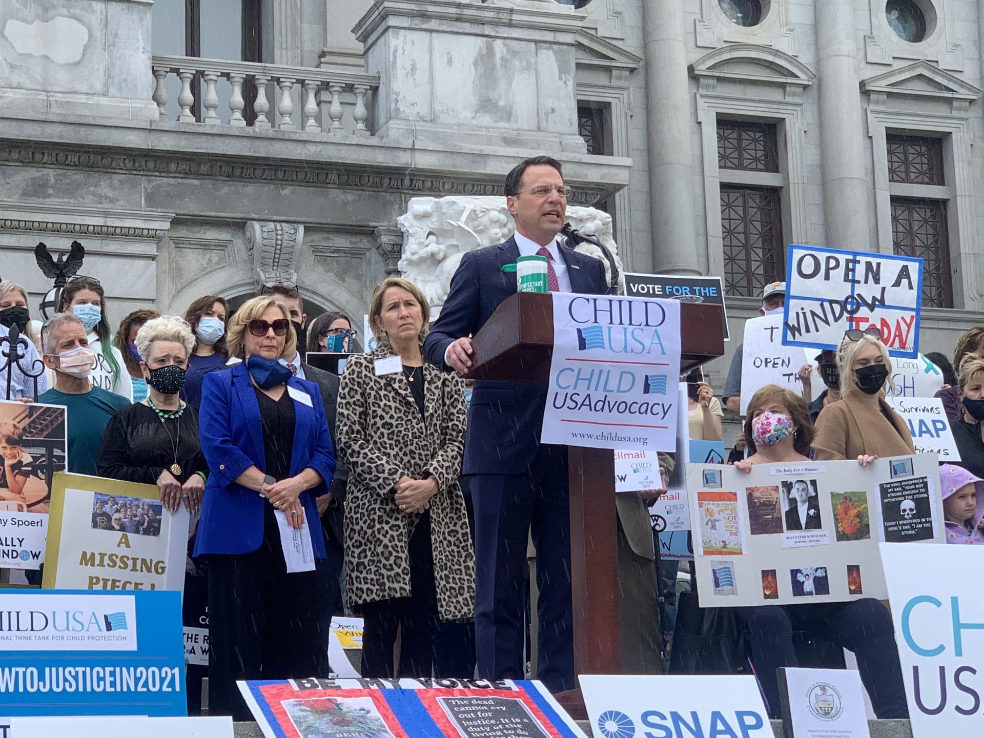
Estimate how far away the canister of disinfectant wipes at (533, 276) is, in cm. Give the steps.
Edges: (531, 254), (531, 292)
True span ≈ 12.4 cm
Span in pixels = 292 - 254 = 38 px
Focal length ≈ 1580 px
Depth = focal length · true span / span in pixels = 1580 · 12.4 / 38 = 515.6 cm
